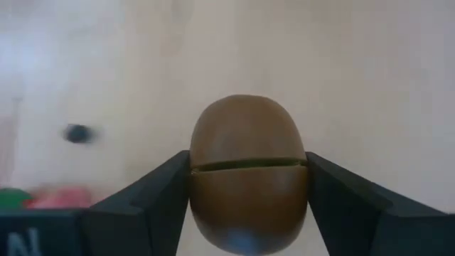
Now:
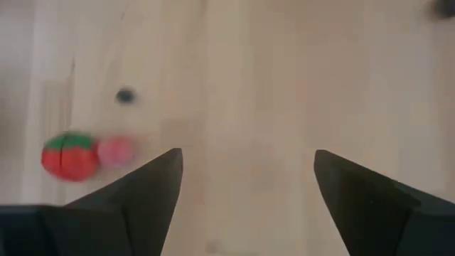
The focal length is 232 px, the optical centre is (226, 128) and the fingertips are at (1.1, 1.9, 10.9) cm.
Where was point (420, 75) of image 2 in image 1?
out of view
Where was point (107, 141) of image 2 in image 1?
[53, 195]
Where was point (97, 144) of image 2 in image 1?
[36, 201]
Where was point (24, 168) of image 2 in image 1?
out of view
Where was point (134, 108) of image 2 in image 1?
[87, 148]
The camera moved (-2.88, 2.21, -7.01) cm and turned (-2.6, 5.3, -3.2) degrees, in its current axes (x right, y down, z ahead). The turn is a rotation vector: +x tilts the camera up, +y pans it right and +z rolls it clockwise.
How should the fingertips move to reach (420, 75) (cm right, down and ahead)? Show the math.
In image 1: out of view, so can't triangulate
Depth: about 24.0 cm
Right of the camera: about 20.4 cm
Down from the camera: about -5.6 cm
Offset = (right, down, depth) - fingertips = (20.4, -5.6, 24.0) - (1.1, 1.9, 10.9) = (19.3, -7.5, 13.1) cm
If I closed now, would that point be between the fingertips? no
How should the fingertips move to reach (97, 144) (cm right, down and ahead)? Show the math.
In image 1: (36, 201)
Lens distortion: small
Corrected for the turn = (36, 201) rotated by (2.6, -5.3, 3.2) degrees = (-4, 183)
Shift in x = -4 - 97 = -101 px
Pixels from centre = -4 - 226 = -230 px
Depth = (focal length * move right - pixels from centre * move ahead) / shift = (232 * (-2.88) - (-230) * (-7.01)) / (-101) = (-668.16 - 1612.3) / (-101) = -2280.46 / (-101) = 22.6 cm
Right of the camera = (x - centre x) * depth / focal length = (97 - 226) * 22.6 / 232 = -12.6 cm
Down from the camera = (y - centre y) * depth / focal length = (144 - 128) * 22.6 / 232 = 1.6 cm
Offset = (right, down, depth) - fingertips = (-12.6, 1.6, 22.6) - (1.1, 1.9, 10.9) = (-13.7, -0.3, 11.7) cm
If I closed now, would that point be between the fingertips? no
